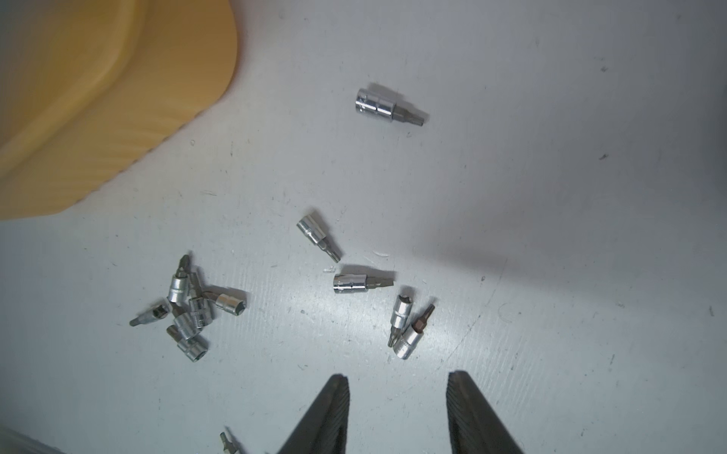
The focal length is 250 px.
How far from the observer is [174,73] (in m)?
0.12

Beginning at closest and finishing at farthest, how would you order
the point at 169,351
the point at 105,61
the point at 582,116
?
the point at 105,61 < the point at 582,116 < the point at 169,351

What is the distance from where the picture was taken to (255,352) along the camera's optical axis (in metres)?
0.19

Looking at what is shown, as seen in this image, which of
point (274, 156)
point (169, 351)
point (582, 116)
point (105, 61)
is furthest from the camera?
point (169, 351)

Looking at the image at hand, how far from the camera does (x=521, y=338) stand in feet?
0.49

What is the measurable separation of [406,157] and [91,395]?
33.0 centimetres

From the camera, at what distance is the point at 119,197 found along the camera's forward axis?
0.613ft

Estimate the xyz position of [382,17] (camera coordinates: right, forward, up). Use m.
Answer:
(0.006, 0.139, 0.110)

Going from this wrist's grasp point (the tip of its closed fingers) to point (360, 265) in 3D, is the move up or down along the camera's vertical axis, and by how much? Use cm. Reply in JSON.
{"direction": "up", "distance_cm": 3.1}

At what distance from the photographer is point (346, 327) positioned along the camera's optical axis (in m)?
0.17

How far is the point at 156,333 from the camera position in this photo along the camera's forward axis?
200 mm

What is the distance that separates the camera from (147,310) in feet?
0.65

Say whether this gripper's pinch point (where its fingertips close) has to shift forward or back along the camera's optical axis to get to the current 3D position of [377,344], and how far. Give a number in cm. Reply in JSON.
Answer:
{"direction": "forward", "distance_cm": 7.3}

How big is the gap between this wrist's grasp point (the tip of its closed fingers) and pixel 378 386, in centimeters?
9.0

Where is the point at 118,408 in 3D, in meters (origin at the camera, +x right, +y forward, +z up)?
(-0.220, 0.221, -0.142)

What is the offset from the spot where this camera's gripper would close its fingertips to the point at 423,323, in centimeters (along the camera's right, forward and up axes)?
(2.7, 5.9, 0.0)

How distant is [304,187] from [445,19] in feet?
0.38

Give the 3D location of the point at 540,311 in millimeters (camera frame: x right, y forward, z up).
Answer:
(98, 147, -43)

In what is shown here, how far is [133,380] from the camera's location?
212mm

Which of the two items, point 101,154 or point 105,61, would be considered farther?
point 101,154

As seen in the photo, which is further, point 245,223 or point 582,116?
point 245,223

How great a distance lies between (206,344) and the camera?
7.61 inches

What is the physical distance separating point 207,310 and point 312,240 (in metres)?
0.10

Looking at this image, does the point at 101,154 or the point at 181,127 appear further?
the point at 181,127

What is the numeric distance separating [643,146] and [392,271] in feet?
0.46

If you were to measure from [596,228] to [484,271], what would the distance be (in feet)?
0.20

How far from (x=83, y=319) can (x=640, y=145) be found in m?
0.40
